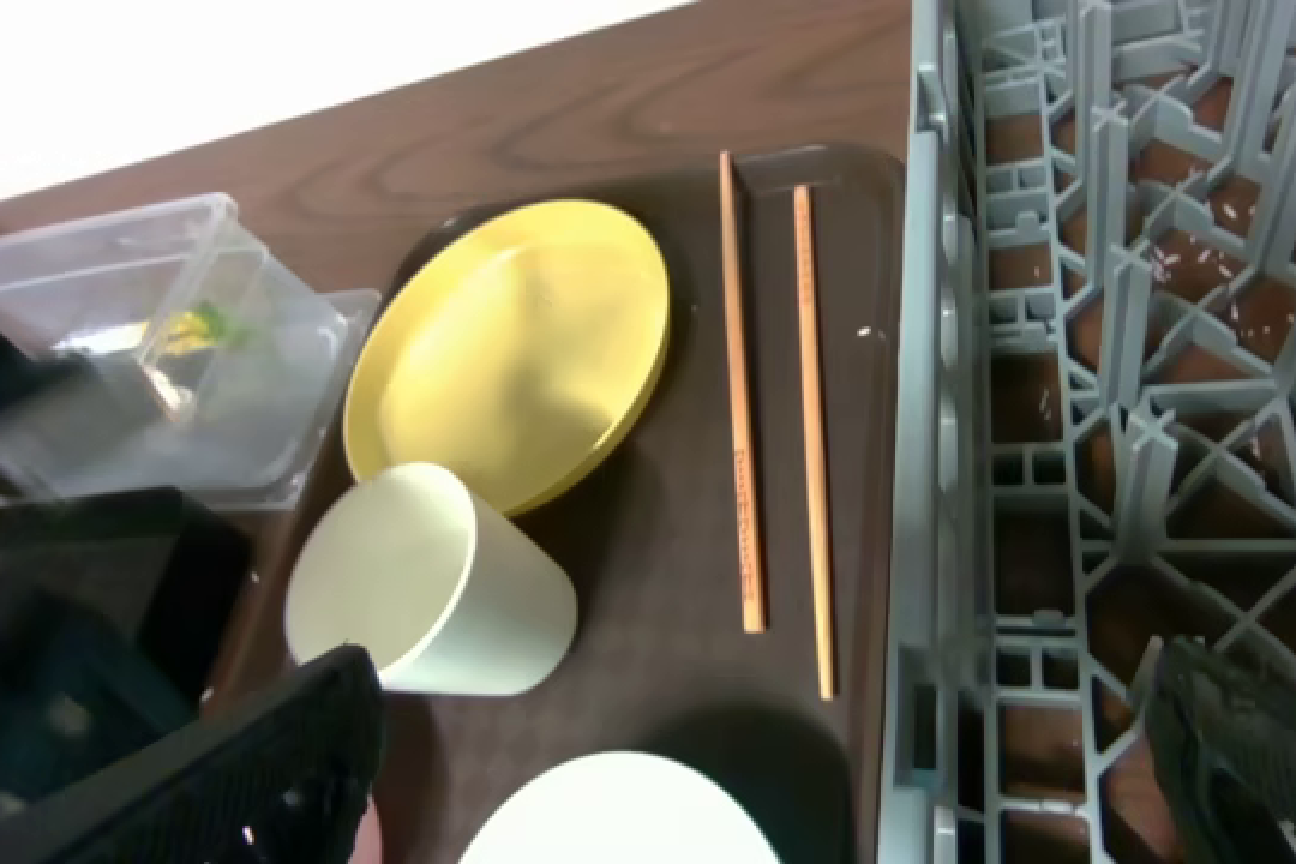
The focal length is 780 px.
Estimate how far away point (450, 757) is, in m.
0.31
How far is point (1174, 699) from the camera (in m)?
0.09
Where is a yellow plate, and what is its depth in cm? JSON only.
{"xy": [512, 356], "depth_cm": 40.1}
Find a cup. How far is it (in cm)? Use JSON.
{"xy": [428, 584], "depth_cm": 28.2}
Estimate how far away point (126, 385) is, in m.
0.22
